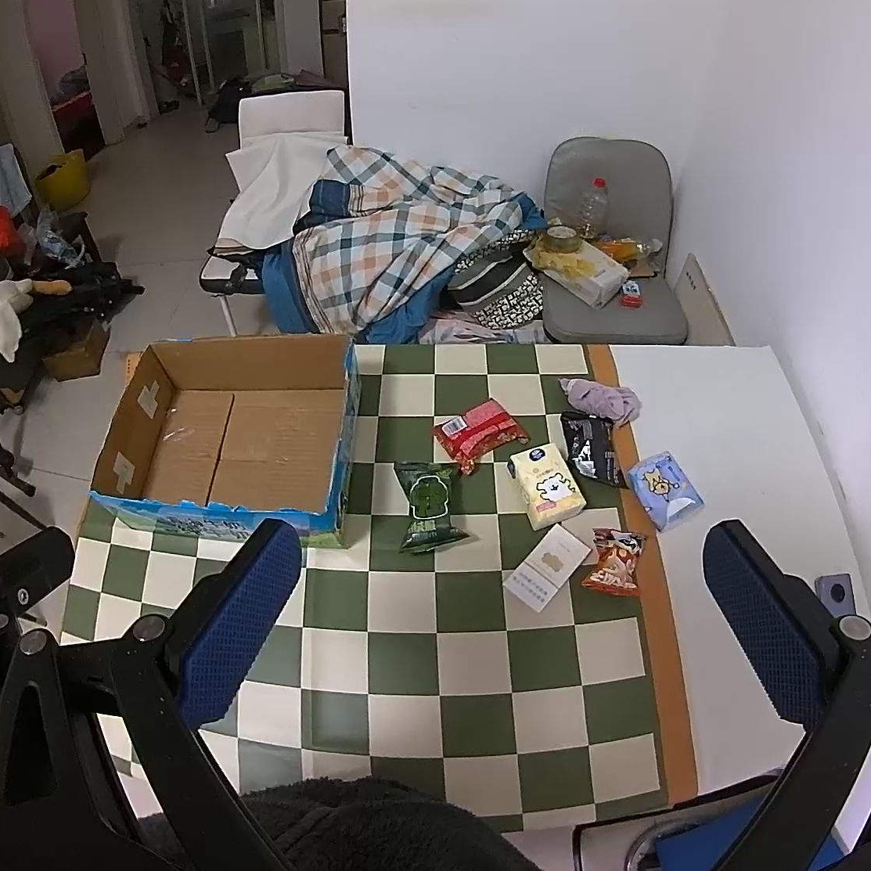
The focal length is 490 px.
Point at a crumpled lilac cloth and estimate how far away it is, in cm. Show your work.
Position in the image: (604, 398)
Edges: (565, 394), (641, 409)
Span in pixels = √((641 − 565)² + (409 − 394)²) = 77 px
Physical span ≈ 11.1 cm
Depth = focal length × physical span / span in pixels = 490 × 11.1 / 77 = 70.6 cm
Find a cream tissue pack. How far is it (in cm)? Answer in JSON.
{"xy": [547, 488], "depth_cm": 57.0}
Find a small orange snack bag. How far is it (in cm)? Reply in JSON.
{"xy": [616, 563], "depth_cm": 51.3}
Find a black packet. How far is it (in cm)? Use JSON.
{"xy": [590, 449], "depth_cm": 63.3}
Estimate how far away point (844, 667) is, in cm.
5.6
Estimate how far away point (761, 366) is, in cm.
79.0
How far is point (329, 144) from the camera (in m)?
1.264
